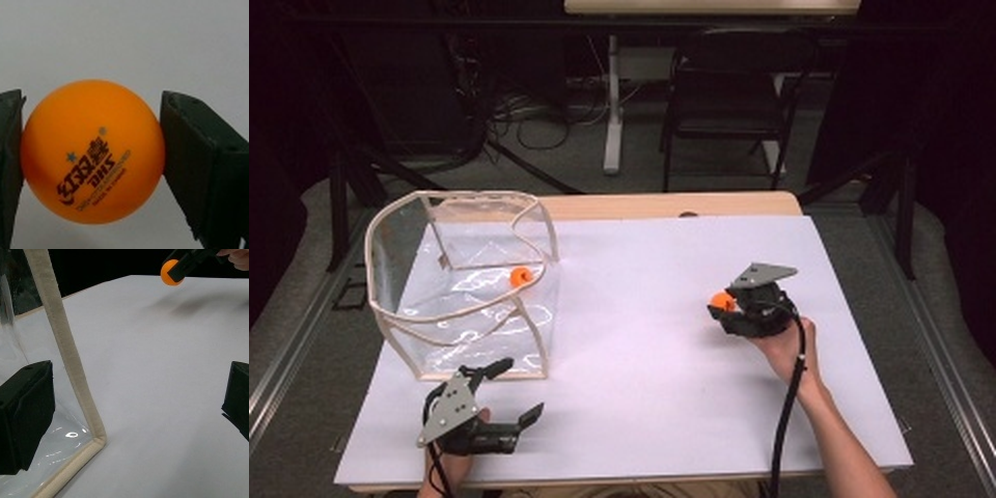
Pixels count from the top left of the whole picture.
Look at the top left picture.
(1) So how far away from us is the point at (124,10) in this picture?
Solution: 0.216m
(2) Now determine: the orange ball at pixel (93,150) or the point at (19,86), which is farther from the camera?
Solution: The point at (19,86)
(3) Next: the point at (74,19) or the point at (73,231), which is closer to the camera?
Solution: The point at (73,231)
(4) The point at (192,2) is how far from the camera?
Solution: 0.234m
